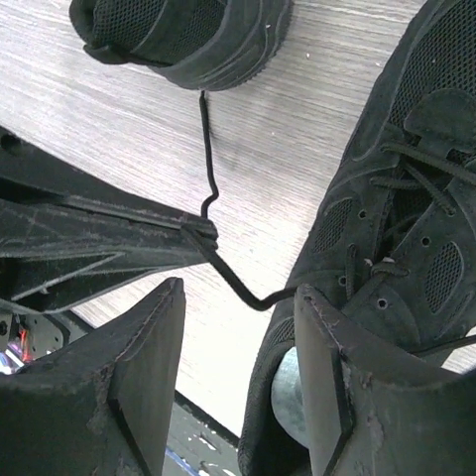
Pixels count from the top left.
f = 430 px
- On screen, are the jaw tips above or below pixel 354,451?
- above
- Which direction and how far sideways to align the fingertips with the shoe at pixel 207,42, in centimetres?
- 1.9 cm left
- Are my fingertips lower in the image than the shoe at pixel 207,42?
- yes
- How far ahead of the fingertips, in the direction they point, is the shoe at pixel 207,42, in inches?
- 5.9 in
